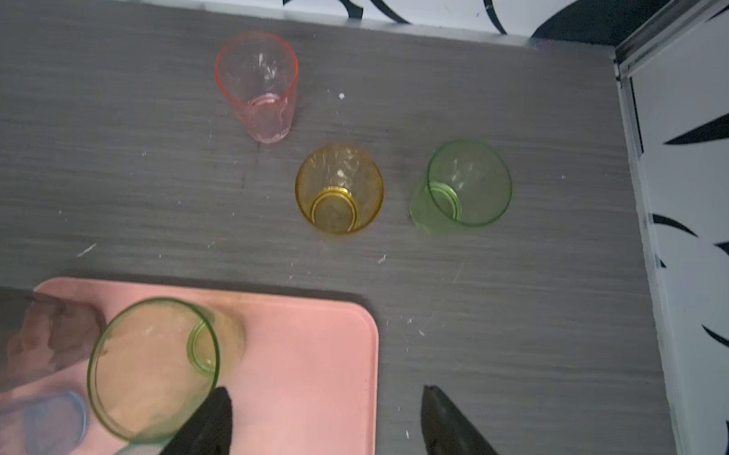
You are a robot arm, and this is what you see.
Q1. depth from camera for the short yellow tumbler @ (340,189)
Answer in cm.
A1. 37.6 centimetres

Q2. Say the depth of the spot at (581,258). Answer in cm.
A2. 41.4 centimetres

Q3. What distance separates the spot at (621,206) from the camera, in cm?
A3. 44.0 centimetres

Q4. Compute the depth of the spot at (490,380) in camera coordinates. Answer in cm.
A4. 36.1 centimetres

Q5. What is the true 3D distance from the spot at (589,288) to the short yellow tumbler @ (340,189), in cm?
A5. 32.3 centimetres

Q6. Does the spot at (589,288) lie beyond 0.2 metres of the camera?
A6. yes

